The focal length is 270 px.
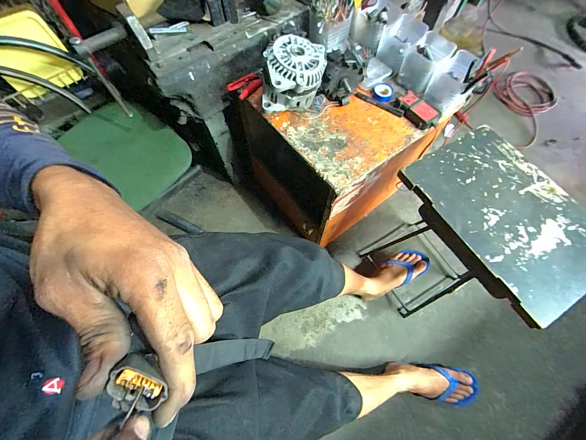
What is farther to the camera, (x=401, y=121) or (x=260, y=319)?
(x=401, y=121)

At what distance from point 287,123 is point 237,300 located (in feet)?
1.54

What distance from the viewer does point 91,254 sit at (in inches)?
5.85

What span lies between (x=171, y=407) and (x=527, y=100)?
1.95 m

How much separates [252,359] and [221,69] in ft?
2.30

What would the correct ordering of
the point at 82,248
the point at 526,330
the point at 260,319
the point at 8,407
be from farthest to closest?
the point at 526,330, the point at 260,319, the point at 8,407, the point at 82,248

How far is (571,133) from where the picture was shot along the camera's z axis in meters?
1.33

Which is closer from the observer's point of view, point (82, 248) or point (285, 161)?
point (82, 248)

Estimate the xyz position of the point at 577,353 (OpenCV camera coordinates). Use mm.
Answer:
(1001, 470, 960)

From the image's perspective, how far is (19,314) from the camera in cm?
23.6

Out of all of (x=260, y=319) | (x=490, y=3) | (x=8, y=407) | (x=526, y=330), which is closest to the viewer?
(x=8, y=407)

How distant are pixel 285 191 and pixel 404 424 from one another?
2.892 feet

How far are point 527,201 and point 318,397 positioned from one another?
58.8 centimetres

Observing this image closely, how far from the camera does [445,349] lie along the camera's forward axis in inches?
37.11

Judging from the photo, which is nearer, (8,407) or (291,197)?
(8,407)

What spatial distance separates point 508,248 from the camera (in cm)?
53.7

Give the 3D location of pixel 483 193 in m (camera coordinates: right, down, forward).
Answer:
(0.414, -0.059, 0.592)

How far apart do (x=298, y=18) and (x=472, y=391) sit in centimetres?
118.1

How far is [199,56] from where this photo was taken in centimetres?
69.1

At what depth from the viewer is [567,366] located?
947 millimetres

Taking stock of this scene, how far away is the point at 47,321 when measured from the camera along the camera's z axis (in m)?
0.24

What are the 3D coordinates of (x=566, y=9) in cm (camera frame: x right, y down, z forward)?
(176.0, -135.5, 175.5)

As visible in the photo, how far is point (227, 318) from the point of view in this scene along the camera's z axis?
1.353 ft
